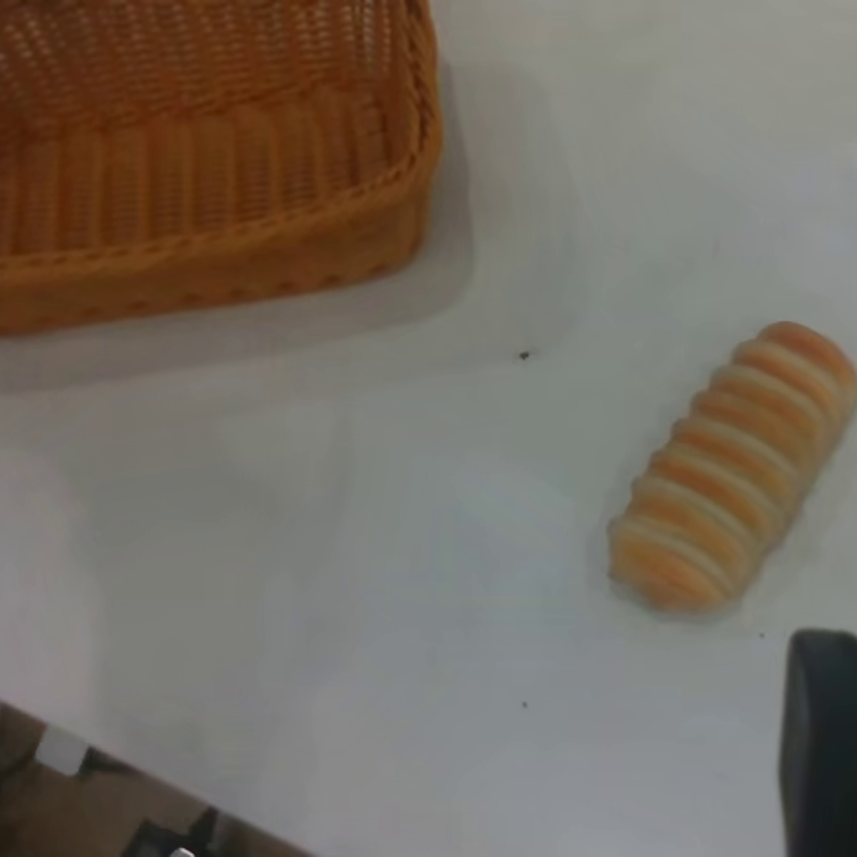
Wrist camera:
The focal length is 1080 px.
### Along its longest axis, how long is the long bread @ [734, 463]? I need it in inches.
Estimated 5.6 inches.

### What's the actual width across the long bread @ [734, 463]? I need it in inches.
Maybe 2.5 inches.

